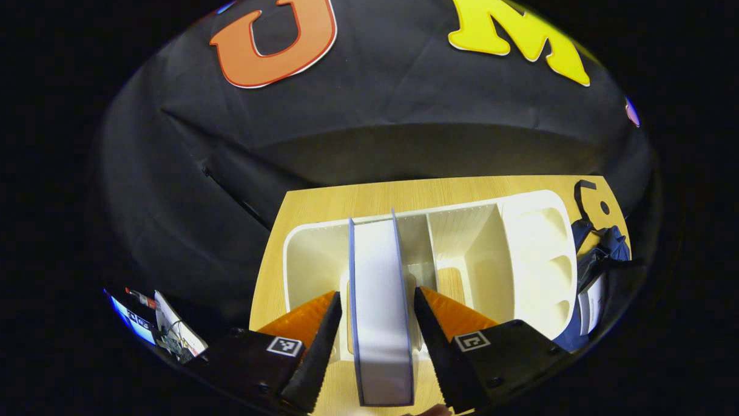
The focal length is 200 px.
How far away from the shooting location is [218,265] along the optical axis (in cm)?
49.7

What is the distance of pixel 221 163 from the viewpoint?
1.458ft

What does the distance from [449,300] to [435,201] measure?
0.322m

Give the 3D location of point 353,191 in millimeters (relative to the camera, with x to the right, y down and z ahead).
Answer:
(-40, -46, 471)

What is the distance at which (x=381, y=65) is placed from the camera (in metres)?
0.228

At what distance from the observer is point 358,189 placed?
0.472 meters

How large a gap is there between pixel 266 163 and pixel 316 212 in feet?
0.680

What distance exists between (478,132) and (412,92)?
0.153m

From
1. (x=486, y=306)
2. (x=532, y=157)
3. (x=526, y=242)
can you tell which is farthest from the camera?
(x=532, y=157)

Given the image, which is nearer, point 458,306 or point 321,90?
point 458,306

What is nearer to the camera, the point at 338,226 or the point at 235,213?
the point at 338,226

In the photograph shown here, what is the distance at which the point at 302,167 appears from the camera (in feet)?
1.486

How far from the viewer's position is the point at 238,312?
1.850 ft

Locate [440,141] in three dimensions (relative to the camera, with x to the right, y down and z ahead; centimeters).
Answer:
(13.8, -14.8, 33.6)

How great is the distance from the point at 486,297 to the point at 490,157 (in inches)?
12.61

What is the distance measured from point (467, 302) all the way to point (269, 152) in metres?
0.561

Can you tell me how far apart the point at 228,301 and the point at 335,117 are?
2.706ft

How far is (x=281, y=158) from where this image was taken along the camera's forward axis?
1.410 ft

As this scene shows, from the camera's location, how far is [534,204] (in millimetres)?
155

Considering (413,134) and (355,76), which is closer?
(355,76)

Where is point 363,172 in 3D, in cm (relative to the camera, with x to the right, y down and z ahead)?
(-1.5, -9.4, 44.5)

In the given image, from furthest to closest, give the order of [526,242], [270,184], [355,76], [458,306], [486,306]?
[270,184]
[355,76]
[486,306]
[526,242]
[458,306]

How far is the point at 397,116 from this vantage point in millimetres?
306
